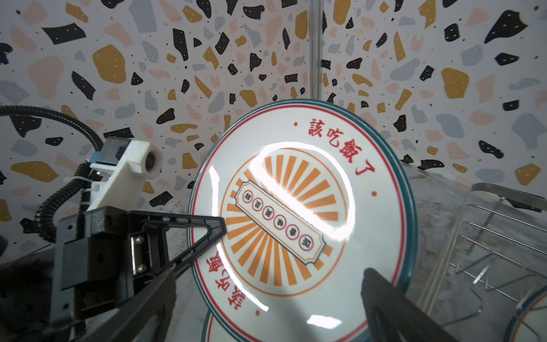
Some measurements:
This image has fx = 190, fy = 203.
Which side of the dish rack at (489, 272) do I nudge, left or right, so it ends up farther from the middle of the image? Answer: left
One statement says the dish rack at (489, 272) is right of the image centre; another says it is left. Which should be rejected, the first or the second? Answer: the second
